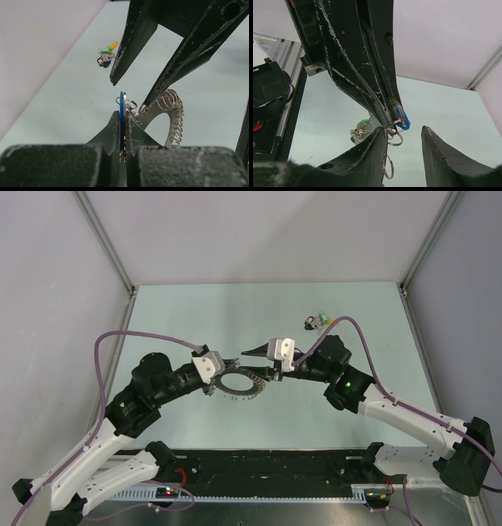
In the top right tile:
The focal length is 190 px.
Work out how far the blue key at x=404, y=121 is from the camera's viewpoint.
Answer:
6.5 inches
